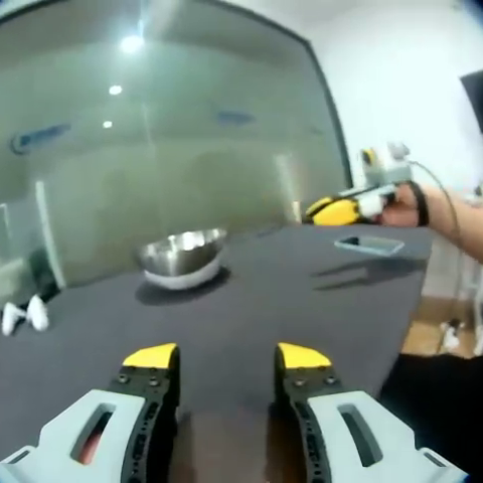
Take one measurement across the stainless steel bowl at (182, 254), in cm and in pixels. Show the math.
Actual size: about 15.3 cm
Opposite edges: (138, 263), (222, 245)
Size in the image = sqrt((222 - 138)^2 + (263 - 245)^2) = 86 px
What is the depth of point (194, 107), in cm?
72.2
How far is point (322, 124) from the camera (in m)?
1.14
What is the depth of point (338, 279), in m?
0.31
